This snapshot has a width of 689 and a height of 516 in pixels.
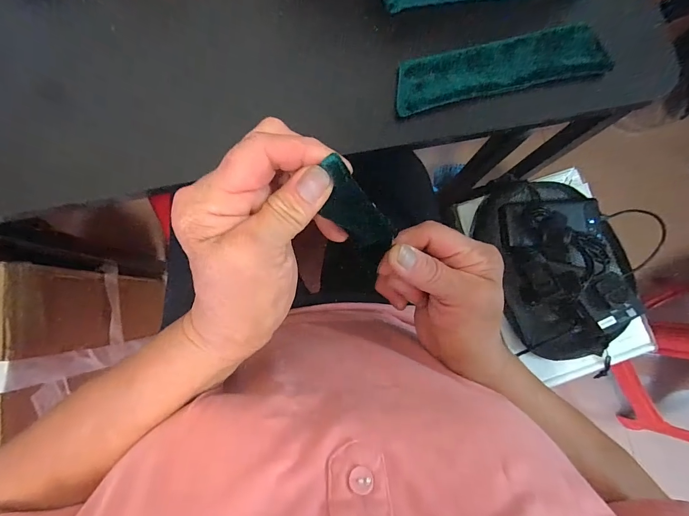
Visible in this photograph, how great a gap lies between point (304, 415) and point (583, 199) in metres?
0.571

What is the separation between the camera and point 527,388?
26.9 cm

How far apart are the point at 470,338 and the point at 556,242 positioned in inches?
14.25

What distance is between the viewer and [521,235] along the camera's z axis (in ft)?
1.753

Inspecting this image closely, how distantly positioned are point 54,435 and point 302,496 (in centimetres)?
16.3

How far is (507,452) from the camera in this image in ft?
0.641

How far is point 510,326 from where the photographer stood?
1.779 ft

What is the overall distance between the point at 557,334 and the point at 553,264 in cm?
10.8

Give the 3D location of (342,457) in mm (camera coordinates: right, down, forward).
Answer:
(-1, 105, 180)

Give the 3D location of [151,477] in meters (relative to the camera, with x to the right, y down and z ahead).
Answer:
(-0.095, 0.109, 0.170)

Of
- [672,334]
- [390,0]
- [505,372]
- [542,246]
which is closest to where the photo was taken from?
[505,372]

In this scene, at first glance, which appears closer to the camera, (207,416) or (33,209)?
(207,416)

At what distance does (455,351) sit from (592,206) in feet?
1.527

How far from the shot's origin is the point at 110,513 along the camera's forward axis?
159 mm

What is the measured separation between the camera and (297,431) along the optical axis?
0.189m

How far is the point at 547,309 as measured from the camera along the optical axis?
513 millimetres

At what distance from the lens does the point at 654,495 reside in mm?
283

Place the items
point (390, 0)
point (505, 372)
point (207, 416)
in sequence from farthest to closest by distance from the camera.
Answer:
point (390, 0)
point (505, 372)
point (207, 416)

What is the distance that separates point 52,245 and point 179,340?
58.2 centimetres

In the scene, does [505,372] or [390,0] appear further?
[390,0]

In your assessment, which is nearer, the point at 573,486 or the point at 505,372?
the point at 573,486

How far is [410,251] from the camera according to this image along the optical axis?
0.751 feet

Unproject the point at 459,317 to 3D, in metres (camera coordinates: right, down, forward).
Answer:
(0.078, 0.040, 0.231)
